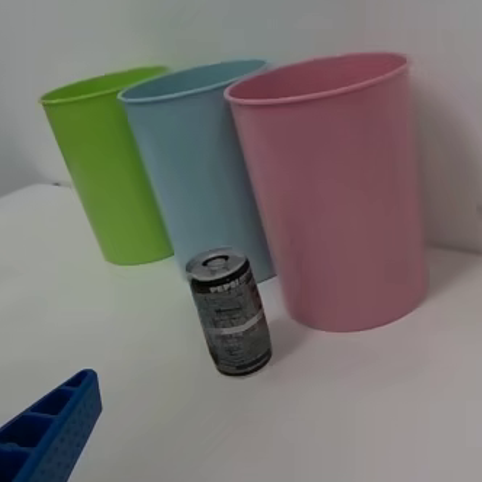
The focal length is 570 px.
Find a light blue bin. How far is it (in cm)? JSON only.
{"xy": [199, 166], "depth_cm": 57.0}
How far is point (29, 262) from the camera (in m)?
0.81
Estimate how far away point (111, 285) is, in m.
0.70
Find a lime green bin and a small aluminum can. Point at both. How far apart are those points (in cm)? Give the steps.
Lime green bin: pixel (106, 161), depth ≈ 67.4 cm
Small aluminum can: pixel (230, 312), depth ≈ 46.6 cm
Gap across the image ≈ 22.6 cm
Depth gap = 67.4 - 46.6 = 20.8 cm
Distance = √(gap across the image² + depth gap²) = √(22.6² + 20.8²) = 30.7 cm
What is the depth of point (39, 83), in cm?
100.1
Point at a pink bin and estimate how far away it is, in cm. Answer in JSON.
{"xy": [338, 186], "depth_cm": 46.2}
